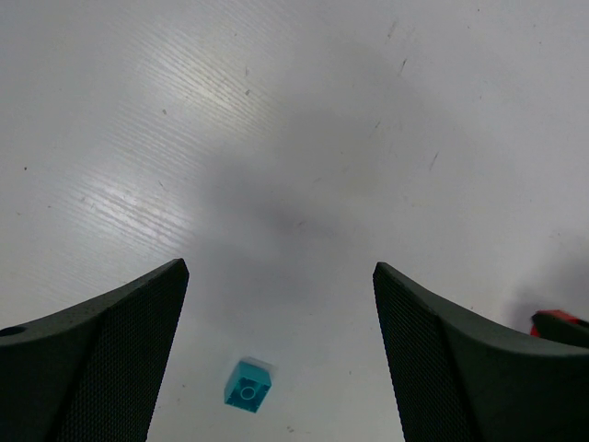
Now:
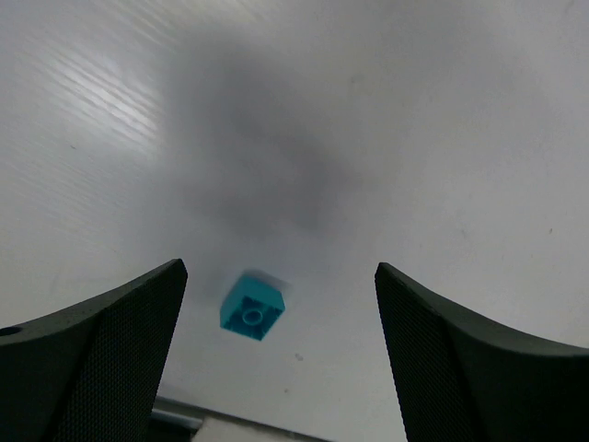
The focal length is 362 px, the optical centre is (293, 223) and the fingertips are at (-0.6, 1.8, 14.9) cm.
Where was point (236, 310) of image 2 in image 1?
[235, 389]
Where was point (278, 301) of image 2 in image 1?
[266, 380]
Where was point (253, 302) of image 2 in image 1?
[247, 381]
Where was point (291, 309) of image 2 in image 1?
[278, 387]
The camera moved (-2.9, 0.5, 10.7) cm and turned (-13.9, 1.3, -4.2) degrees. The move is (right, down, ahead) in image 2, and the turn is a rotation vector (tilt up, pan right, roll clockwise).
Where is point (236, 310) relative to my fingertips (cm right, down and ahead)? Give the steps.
Same point in image 1: (235, 389)
Lens distortion: small
With the camera's turn undone = (235, 389) rotated by (13.9, -1.3, 4.2) degrees = (223, 288)
Disparity in y = 288 - 310 = -22 px
Pixels from centre = 288 - 223 = 65 px
Depth = (focal length · move down - pixels from centre · move ahead) / disparity = (362 · 0.5 - 65 · 10.7) / (-22) = (181 - 695.5) / (-22) = -514.5 / (-22) = 23.4 cm
Right of the camera = (x - centre x) · depth / focal length = (236 - 293) · 23.4 / 362 = -3.7 cm
Down from the camera = (y - centre y) · depth / focal length = (310 - 223) · 23.4 / 362 = 5.6 cm
Offset = (right, down, depth) - fingertips = (-3.7, 5.6, 23.4) - (-0.6, 1.8, 14.9) = (-3.1, 3.8, 8.5) cm
Would the fingertips close on that exact spot? no
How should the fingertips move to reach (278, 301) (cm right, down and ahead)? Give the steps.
Same point in image 1: (266, 380)
Lens distortion: small
With the camera's turn undone = (266, 380) rotated by (13.9, -1.3, 4.2) degrees = (252, 282)
Disparity in x = 252 - 278 = -26 px
Pixels from centre = 252 - 293 = -41 px
Depth = (focal length · move right - pixels from centre · move ahead) / disparity = (362 · (-2.9) - (-41) · 10.7) / (-26) = (-1049.8 - (-438.7)) / (-26) = -611.1 / (-26) = 23.5 cm
Right of the camera = (x - centre x) · depth / focal length = (278 - 293) · 23.5 / 362 = -1.0 cm
Down from the camera = (y - centre y) · depth / focal length = (301 - 223) · 23.5 / 362 = 5.1 cm
Offset = (right, down, depth) - fingertips = (-1.0, 5.1, 23.5) - (-0.6, 1.8, 14.9) = (-0.4, 3.3, 8.6) cm
Would the fingertips close on that exact spot? no
